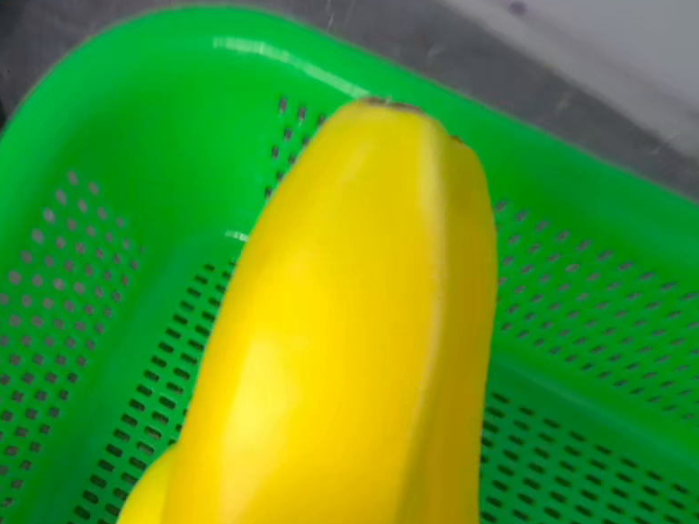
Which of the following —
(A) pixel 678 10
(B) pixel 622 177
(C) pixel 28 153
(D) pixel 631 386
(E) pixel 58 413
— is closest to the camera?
(C) pixel 28 153

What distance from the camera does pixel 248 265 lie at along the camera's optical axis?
0.08m

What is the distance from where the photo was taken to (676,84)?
0.34 metres

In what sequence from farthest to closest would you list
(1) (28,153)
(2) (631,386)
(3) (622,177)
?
(2) (631,386) > (3) (622,177) > (1) (28,153)

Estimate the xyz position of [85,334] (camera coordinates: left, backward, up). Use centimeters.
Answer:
(10.6, -22.7, -2.7)

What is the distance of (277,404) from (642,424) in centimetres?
24.6

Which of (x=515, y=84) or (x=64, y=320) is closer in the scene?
(x=64, y=320)

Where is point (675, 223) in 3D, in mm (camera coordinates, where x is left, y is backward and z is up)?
(-95, -201, 9)

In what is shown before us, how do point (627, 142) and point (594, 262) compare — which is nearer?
point (594, 262)

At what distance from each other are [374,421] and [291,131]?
0.540 feet

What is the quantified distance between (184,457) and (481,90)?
0.28 meters

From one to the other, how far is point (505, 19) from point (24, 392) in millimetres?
285

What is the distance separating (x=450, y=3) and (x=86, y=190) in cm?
21.8

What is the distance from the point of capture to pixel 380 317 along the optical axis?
0.07 m

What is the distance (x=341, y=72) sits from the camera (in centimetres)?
20.1

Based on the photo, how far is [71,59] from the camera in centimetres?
19.0

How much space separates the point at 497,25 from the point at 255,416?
1.004 feet

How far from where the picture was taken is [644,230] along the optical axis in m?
0.20

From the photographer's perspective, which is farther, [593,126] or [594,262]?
[593,126]

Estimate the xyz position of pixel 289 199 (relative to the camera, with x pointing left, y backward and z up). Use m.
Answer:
(0.009, -0.083, 0.008)

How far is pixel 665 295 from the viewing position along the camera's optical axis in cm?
21.3

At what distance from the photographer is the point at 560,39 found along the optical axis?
339 millimetres

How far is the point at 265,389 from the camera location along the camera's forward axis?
0.07 metres
